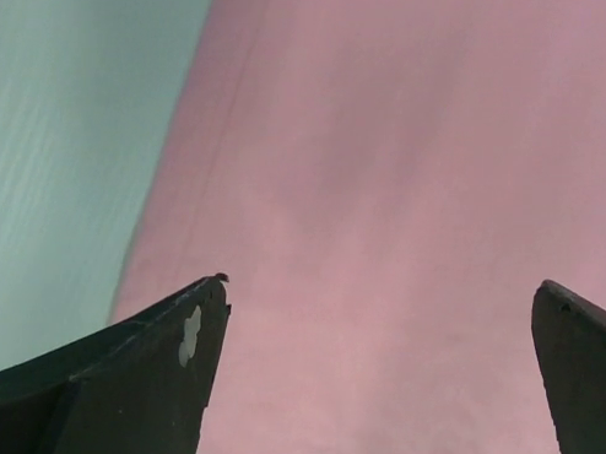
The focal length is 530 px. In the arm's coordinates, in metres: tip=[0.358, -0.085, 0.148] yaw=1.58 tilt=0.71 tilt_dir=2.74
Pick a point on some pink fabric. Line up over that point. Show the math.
Pink fabric: at (497, 108)
Where the gripper would land: (290, 205)
Offset right in the picture ≈ 0.115 m
Offset up in the picture ≈ 0.048 m
Picture right, in the arm's axes = (cos(yaw), sin(yaw)) = (cos(1.58), sin(1.58)) = (-0.009, 1.000)
Picture up, in the arm's axes = (-sin(yaw), cos(yaw)) = (-1.000, -0.009)
Move = offset right × picture right + offset up × picture up = 0.115 × (-0.009, 1.000) + 0.048 × (-1.000, -0.009) = (-0.049, 0.115) m
Goal = tip + move = (0.358, -0.085) + (-0.049, 0.115) = (0.309, 0.030) m
Distance to move = √((-0.049)² + 0.115²) = 0.125 m
Lined up before moving (within 0.02 m)? 0.125 ≥ 0.02, so no
